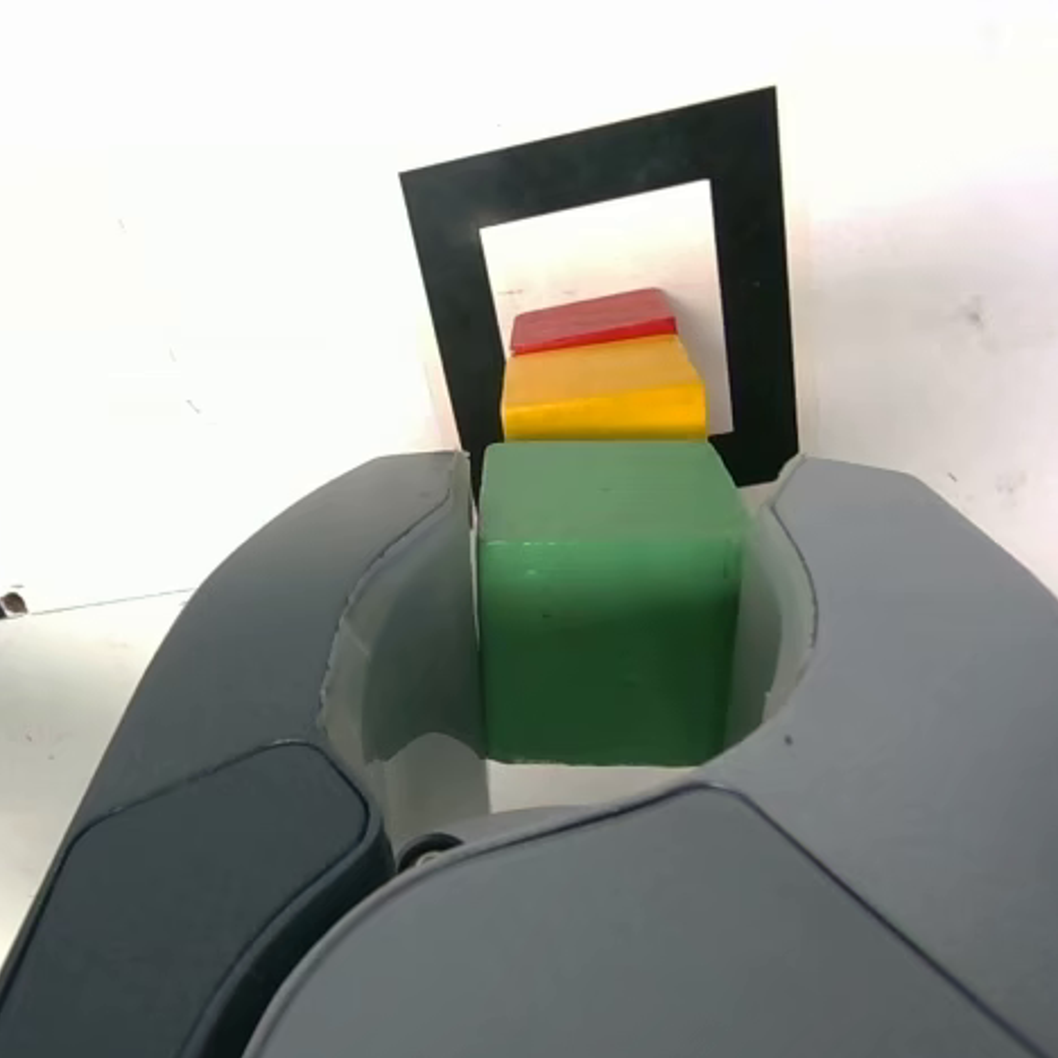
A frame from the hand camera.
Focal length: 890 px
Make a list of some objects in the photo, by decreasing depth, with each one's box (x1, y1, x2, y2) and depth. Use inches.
red block: [511, 289, 676, 355], 8.6 in
yellow block: [502, 335, 708, 441], 7.0 in

